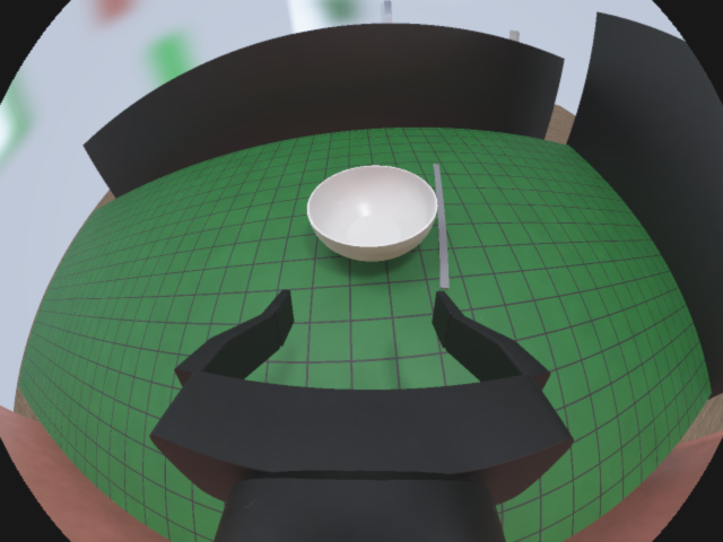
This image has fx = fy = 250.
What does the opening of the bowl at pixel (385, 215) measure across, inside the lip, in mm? About 144 millimetres.
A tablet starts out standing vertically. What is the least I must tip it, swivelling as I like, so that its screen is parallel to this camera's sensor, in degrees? About 54 degrees.
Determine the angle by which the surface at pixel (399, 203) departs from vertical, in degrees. About 48 degrees.
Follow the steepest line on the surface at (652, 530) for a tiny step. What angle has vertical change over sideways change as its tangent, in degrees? About 90 degrees.
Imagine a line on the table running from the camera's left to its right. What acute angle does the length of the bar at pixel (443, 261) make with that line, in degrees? About 80 degrees.
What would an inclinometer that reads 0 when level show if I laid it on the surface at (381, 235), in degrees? About 0 degrees.
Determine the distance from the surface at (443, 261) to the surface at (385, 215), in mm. About 104 millimetres.
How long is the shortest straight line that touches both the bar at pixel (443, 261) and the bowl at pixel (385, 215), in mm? About 31 millimetres.
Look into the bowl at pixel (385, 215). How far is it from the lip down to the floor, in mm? About 56 millimetres.
